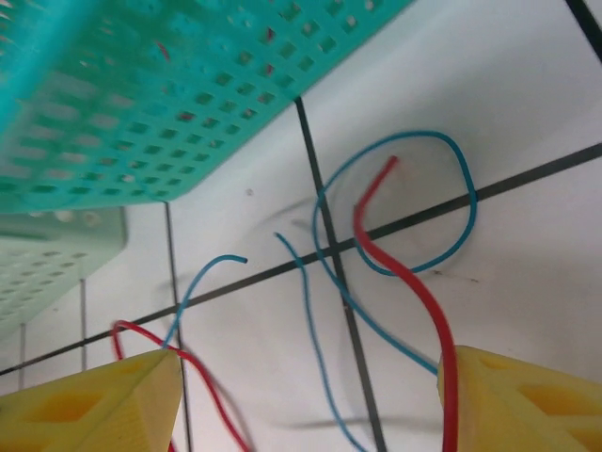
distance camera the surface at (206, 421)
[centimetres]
17.2 cm
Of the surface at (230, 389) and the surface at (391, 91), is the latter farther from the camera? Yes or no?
No
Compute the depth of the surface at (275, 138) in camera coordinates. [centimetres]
17.4 cm
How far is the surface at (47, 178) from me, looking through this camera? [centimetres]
13.1 cm
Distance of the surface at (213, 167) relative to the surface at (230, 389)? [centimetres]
10.6 cm
